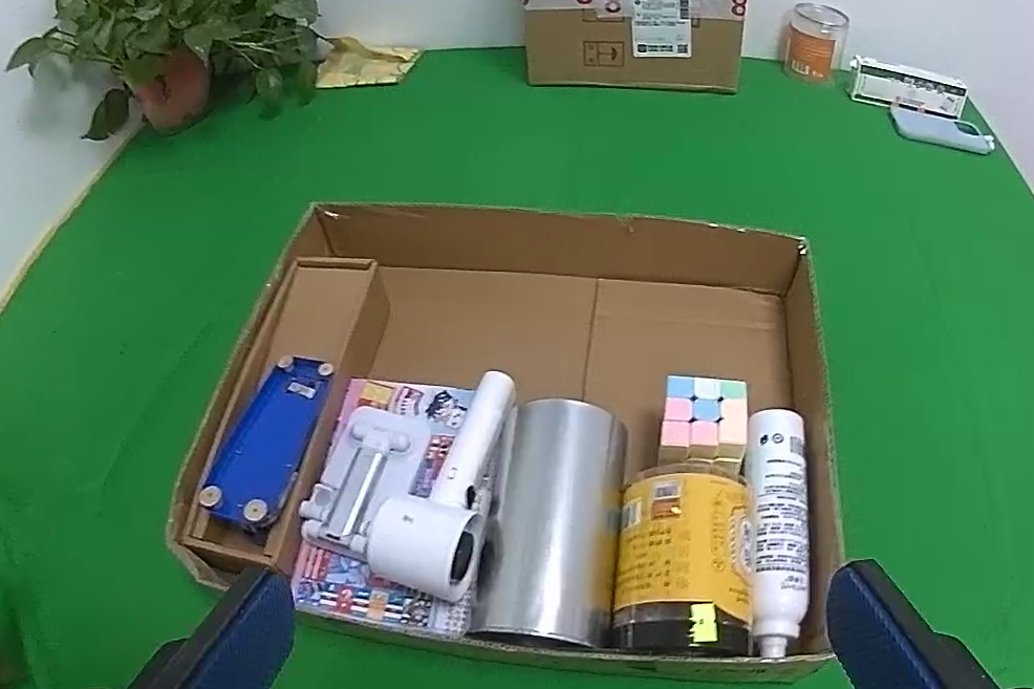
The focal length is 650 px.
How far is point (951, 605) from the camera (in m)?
0.426
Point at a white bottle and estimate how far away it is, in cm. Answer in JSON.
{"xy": [777, 508], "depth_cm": 43.7}
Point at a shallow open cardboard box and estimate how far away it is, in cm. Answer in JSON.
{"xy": [556, 223], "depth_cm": 58.8}
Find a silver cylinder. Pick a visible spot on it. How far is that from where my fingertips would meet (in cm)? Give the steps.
Where the fingertips would meet: pixel (572, 562), depth ≈ 12.9 cm
Silver cylinder: pixel (556, 516), depth ≈ 40.2 cm
Forward = object depth - fingertip depth = 40.2 - 12.9 = 27.3 cm
Right of the fingertips ≈ -0.8 cm
Down from the fingertips ≈ 4.7 cm
Straight-line distance = √(forward² + right² + down²) = √(27.3² + (-0.8)² + 4.7²) = 27.7 cm
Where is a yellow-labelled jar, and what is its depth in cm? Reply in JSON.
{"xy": [677, 559], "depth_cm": 38.4}
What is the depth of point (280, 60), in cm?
84.8
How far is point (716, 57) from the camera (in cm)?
79.2
